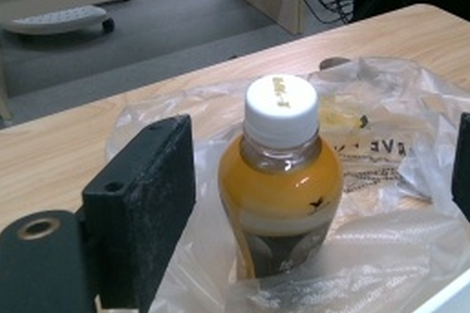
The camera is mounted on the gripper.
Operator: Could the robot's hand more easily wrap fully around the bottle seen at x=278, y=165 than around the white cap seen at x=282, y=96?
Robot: no
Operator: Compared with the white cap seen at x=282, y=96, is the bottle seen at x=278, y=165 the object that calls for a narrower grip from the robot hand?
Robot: no
